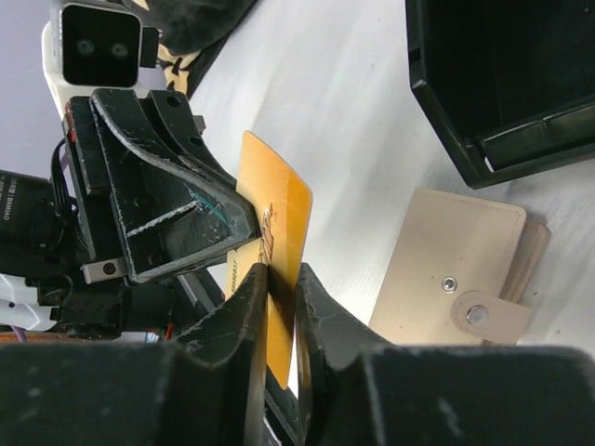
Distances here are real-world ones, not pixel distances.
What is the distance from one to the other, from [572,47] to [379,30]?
15.4 centimetres

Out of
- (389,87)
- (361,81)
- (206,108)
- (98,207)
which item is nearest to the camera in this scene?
(98,207)

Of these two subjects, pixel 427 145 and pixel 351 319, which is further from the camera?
pixel 427 145

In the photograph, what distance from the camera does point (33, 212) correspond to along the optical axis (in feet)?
0.79

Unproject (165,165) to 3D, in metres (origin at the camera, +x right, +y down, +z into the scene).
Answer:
(-0.058, -0.025, 0.174)

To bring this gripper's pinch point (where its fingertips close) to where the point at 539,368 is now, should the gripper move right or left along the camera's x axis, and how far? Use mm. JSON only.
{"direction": "right", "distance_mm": 26}

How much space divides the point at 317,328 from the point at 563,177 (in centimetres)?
18.9

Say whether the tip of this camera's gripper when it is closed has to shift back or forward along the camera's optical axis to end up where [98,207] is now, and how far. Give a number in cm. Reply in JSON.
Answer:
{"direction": "forward", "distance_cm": 5.2}

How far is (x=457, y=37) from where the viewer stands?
22.2 cm

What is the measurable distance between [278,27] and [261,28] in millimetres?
40

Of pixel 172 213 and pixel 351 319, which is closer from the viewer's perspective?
pixel 351 319

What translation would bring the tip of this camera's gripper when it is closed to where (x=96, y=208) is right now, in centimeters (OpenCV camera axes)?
(-9.6, -2.5, 5.1)

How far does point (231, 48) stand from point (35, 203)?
15.16 inches

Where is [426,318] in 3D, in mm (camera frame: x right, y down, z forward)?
(75, 55, 235)

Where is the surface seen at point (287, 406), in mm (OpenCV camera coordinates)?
(-8, 154, 336)

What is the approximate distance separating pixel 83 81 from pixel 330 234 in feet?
0.68

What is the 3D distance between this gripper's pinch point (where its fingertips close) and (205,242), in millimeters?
38

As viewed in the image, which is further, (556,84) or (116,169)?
(556,84)

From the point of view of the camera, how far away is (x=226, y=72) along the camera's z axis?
21.40 inches

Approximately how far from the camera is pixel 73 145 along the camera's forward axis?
20.3cm

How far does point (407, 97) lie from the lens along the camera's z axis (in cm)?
29.7

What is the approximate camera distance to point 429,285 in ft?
0.78

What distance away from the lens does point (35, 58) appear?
586mm

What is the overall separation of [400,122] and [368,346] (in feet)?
0.83

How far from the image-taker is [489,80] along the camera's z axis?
0.783ft

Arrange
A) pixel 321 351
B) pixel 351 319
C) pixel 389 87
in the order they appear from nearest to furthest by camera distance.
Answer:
1. pixel 321 351
2. pixel 351 319
3. pixel 389 87

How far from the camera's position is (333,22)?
0.38m
